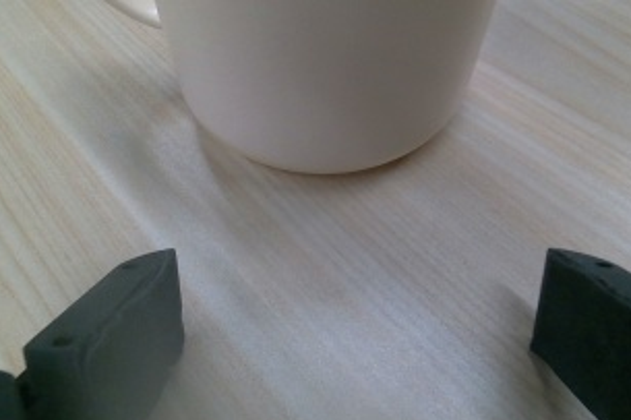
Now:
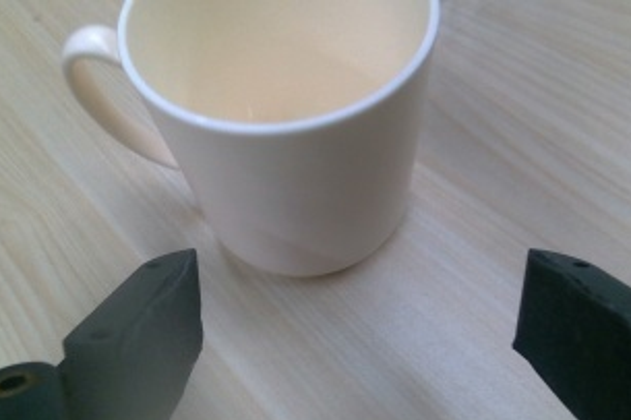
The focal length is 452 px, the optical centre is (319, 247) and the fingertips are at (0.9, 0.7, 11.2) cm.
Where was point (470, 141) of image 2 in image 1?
[540, 38]
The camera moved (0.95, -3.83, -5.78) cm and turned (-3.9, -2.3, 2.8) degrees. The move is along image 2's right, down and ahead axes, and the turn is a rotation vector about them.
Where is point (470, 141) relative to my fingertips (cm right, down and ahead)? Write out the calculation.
Same point in image 1: (540, 38)
Lens distortion: small
With the camera's turn undone = (540, 38) rotated by (3.9, 2.3, -2.8) degrees = (560, -17)
Disparity in y = -17 - 141 = -158 px
Pixels from centre = -17 - 247 = -264 px
Depth = (focal length * move down - pixels from centre * move ahead) / disparity = (452 * (-3.83) - (-264) * (-5.78)) / (-158) = (-1731.16 - 1525.92) / (-158) = -3257.08 / (-158) = 20.6 cm
Right of the camera = (x - centre x) * depth / focal length = (470 - 319) * 20.6 / 452 = 6.9 cm
Down from the camera = (y - centre y) * depth / focal length = (141 - 247) * 20.6 / 452 = -4.8 cm
From the fingertips = (right, down, depth) - fingertips = (6.9, -4.8, 20.6) - (0.9, 0.7, 11.2) = (6.0, -5.5, 9.4) cm
Between the fingers? no
